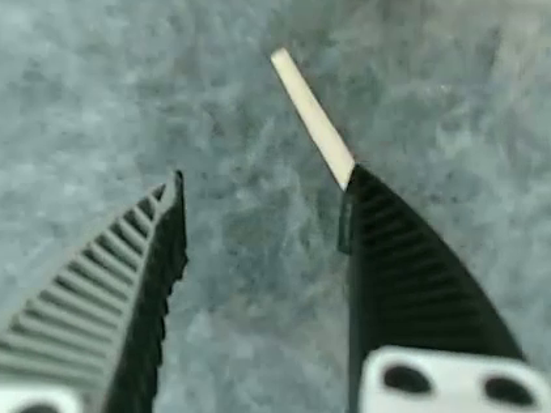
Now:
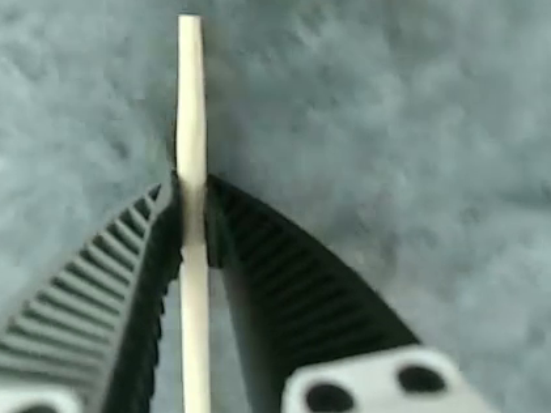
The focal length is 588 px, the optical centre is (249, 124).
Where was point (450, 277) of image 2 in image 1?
hidden
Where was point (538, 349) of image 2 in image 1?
out of view
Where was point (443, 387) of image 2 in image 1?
on the gripper
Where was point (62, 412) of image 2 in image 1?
on the gripper
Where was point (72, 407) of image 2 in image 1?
on the gripper
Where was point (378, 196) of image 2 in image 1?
hidden
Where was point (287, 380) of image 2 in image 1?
on the gripper
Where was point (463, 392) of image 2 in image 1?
on the gripper
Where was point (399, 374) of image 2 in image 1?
on the gripper
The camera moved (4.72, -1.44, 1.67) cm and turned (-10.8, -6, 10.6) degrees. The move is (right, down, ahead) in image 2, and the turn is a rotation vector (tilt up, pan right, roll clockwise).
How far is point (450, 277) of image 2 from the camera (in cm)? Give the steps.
Same point in image 1: hidden, so can't triangulate
Depth by eye ≈ 13.4 cm
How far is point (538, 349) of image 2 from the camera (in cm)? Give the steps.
Same point in image 1: out of view, so can't triangulate
Depth by eye ≈ 13.9 cm
